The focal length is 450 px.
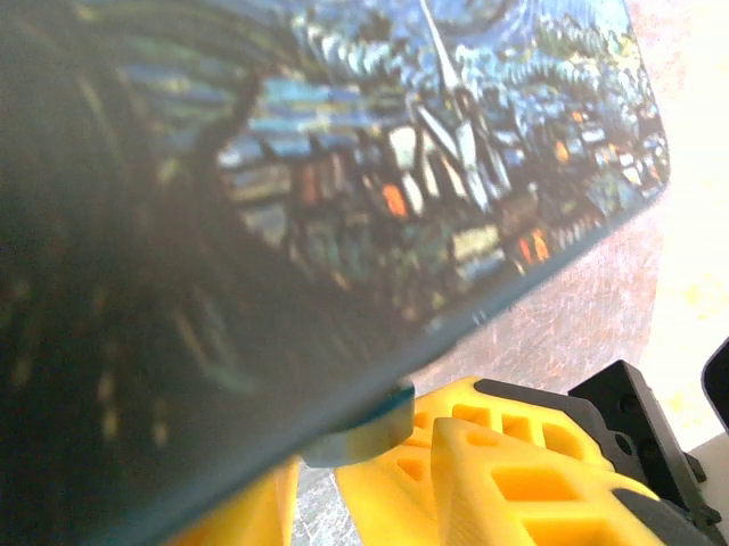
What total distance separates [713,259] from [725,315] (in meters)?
0.069

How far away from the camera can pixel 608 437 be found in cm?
12.5

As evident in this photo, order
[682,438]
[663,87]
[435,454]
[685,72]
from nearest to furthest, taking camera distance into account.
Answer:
[435,454]
[663,87]
[685,72]
[682,438]

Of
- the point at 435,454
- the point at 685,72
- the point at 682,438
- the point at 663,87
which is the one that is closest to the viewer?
the point at 435,454

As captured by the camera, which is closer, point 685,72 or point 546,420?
point 546,420

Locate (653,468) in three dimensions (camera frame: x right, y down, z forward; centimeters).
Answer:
(8.3, 5.5, 12.5)

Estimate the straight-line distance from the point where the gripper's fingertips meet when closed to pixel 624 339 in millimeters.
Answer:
455

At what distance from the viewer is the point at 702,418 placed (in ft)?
1.820

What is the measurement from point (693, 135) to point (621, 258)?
28.2cm

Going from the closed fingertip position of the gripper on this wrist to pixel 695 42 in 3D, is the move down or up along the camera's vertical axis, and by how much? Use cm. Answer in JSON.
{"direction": "up", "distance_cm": 30.0}

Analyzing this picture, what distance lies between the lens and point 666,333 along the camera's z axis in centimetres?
58.3

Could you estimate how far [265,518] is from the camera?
67mm

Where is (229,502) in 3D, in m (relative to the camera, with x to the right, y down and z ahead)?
(-0.018, 0.031, 0.061)

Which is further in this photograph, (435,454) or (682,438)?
(682,438)

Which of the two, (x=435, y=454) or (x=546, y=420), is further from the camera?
(x=546, y=420)

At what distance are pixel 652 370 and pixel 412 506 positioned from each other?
631 mm

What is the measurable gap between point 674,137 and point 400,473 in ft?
1.860

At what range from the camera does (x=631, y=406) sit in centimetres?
14.4

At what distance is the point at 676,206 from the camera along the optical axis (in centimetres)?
57.7

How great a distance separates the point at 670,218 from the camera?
58.2cm

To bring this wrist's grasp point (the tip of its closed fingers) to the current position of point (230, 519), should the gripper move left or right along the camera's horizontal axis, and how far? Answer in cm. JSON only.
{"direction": "left", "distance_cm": 1.8}

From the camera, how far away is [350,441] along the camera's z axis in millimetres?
91

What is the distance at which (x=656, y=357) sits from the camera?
591mm

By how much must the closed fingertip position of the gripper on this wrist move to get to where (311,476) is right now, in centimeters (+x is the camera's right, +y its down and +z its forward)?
(-2.0, 4.7, 8.6)

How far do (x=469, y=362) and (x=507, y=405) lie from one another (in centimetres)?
13.4

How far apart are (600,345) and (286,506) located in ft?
1.305

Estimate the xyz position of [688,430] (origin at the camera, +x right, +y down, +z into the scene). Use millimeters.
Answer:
(420, 200, 565)
